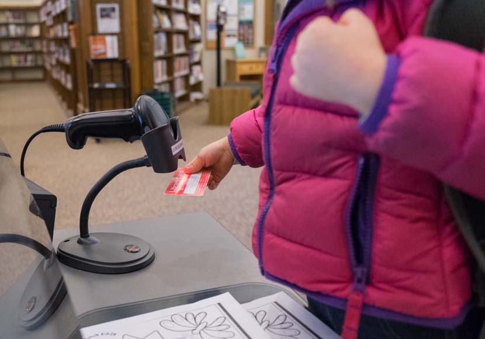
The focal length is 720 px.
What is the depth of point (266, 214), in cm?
97.2
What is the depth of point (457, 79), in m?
0.781
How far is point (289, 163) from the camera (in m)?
0.937
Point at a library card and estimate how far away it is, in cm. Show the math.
Location: (188, 183)
Opposite edges: (166, 187), (208, 180)
Size in pixels = √((208 - 166)² + (187 - 180)²) = 43 px
Actual size ≈ 7.2 cm
Depth = focal length × actual size / size in pixels = 720 × 7.2 / 43 = 120.6 cm
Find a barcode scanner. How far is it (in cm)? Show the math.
Location: (155, 158)
Opposite edges: (96, 272), (139, 97)
Size in pixels = √((139 - 96)² + (272 - 97)²) = 180 px
Actual size ≈ 31.5 cm
Depth = focal length × actual size / size in pixels = 720 × 31.5 / 180 = 126.0 cm
